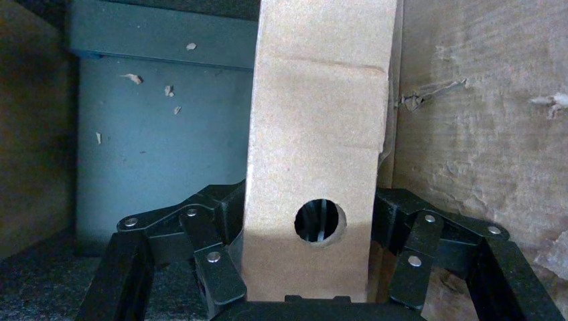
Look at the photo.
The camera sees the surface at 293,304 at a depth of 7 cm.
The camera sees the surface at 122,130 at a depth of 26 cm.
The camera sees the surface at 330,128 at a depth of 12 cm.
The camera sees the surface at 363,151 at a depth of 12 cm.
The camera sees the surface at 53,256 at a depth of 25 cm.
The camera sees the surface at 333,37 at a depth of 12 cm.
